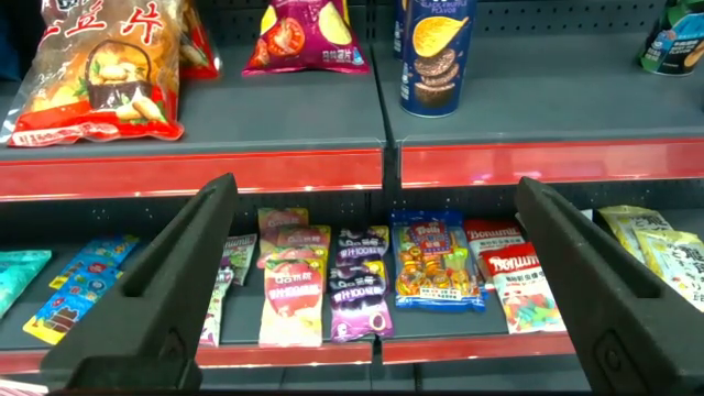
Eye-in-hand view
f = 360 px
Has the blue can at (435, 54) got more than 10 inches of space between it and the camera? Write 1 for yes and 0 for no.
1
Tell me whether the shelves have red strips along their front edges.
Yes, they do
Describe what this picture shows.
A gripper with two dark fingers faces store shelves with red front edges, stocked with colourful snack bags, candy packets and a few canisters.
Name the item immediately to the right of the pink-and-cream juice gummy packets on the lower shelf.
The purple gummy packets
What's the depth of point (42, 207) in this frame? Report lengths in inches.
33.5 inches.
